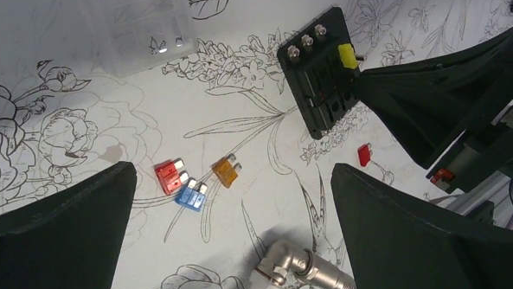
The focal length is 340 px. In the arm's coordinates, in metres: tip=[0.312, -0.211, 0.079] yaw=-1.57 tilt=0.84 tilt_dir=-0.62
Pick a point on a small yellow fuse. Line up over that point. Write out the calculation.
Small yellow fuse: pixel (225, 170)
Spot straight below the gripper: (161, 135)
Offset right in the picture ≈ 0.044 m
Offset up in the picture ≈ -0.031 m
Picture right, in the arm's axes = (cos(yaw), sin(yaw)) = (cos(-1.57), sin(-1.57)) = (0.001, -1.000)
Picture up, in the arm's axes = (-sin(yaw), cos(yaw)) = (1.000, 0.001)
Move = offset right × picture right + offset up × picture up = 0.044 × (0.001, -1.000) + (-0.031) × (1.000, 0.001) = (-0.031, -0.044) m
New position = tip + move = (0.312, -0.211) + (-0.031, -0.044) = (0.281, -0.255) m
Length of the move = √((-0.031)² + (-0.044)²) = 0.054 m
Lined up before the move (within 0.02 m)? 0.054 ≥ 0.02, so no
